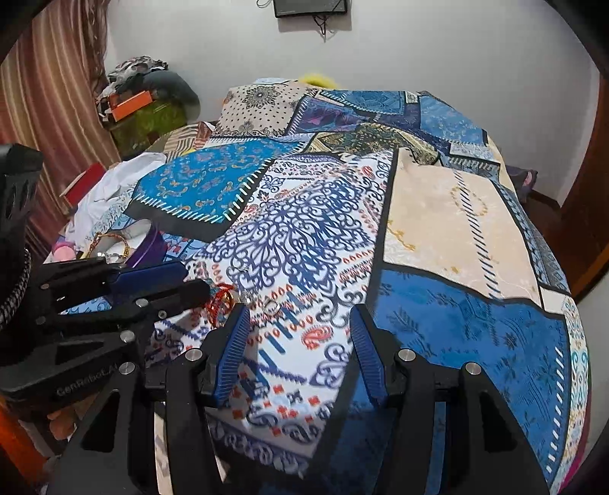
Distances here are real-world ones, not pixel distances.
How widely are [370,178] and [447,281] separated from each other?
121 mm

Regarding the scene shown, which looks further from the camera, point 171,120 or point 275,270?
point 171,120

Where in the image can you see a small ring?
(271, 305)

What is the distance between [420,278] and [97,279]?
0.20 metres

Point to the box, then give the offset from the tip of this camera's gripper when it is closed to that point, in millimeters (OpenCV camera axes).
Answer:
(149, 244), offset (-148, -44, 72)

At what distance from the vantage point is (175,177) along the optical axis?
31.1 centimetres

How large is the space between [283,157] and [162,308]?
0.27 m

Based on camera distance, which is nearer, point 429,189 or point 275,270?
point 275,270

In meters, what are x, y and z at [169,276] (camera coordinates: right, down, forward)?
(-0.085, 0.016, 0.140)

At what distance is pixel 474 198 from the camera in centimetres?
22.4

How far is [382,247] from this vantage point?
161 millimetres

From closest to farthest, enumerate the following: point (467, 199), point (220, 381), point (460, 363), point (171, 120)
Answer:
point (220, 381)
point (460, 363)
point (467, 199)
point (171, 120)

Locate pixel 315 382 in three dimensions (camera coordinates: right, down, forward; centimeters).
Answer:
(0.9, 6.0, 9.6)

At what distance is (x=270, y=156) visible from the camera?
0.35 meters

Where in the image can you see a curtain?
[50, 114]

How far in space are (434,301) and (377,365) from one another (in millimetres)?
73

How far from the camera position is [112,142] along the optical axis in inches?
47.55

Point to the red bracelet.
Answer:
(221, 301)

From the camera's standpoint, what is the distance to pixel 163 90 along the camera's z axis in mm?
1105

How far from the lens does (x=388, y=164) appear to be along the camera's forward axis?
22.4 centimetres

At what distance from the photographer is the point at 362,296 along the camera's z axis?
132 mm
